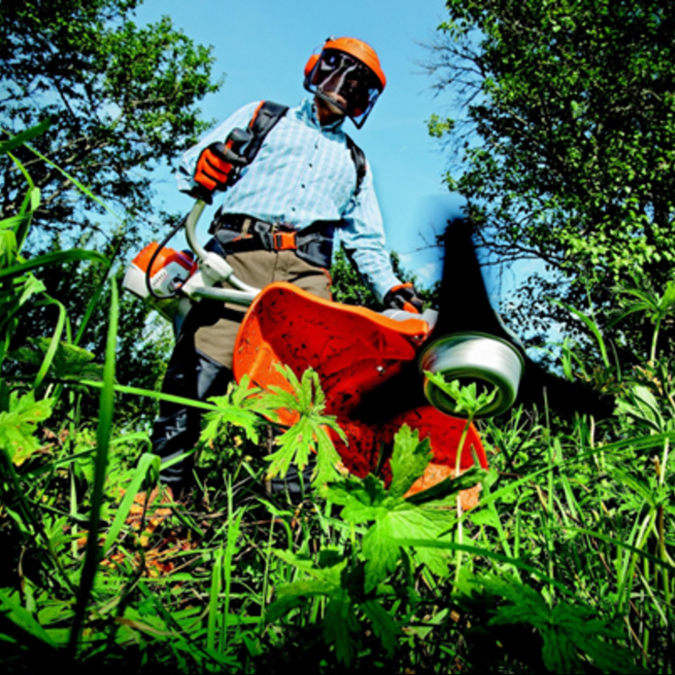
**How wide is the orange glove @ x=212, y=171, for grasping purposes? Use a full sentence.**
The real-world width of the orange glove @ x=212, y=171 is close to 0.3 feet.

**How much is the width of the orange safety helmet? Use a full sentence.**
The real-world width of the orange safety helmet is close to 0.8 feet.

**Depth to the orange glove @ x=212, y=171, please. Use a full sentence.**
Seen from the camera, the orange glove @ x=212, y=171 lies at a depth of 5.6 feet.

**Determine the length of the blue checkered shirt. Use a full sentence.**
The object referred to as the blue checkered shirt is roughly 2.7 feet long.

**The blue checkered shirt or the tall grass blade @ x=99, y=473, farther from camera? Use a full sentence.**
Between the tall grass blade @ x=99, y=473 and the blue checkered shirt, the one that lies farther from the camera is the blue checkered shirt.

